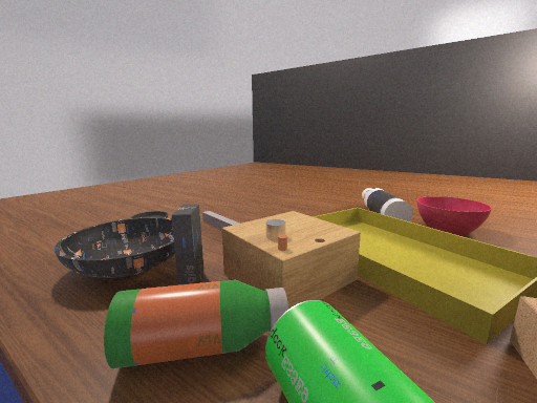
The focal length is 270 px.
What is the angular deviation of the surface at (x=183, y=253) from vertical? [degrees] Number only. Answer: 0
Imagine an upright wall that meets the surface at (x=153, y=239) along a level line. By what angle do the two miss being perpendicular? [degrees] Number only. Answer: 36
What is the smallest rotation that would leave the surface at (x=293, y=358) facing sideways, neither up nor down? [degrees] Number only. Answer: 35
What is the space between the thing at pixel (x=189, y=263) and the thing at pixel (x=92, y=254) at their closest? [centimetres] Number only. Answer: 1
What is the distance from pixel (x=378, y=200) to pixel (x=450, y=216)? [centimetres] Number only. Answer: 11
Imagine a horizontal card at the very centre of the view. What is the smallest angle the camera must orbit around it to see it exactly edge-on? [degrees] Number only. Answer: 14
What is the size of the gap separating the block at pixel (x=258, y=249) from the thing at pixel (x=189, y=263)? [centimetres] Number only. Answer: 2
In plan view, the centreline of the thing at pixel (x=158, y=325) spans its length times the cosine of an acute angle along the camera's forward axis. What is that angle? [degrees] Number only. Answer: 80
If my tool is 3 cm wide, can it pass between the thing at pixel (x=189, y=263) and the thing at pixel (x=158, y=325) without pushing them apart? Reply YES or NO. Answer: YES
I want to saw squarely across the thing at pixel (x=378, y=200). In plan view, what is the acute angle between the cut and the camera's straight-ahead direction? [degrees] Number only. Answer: 89
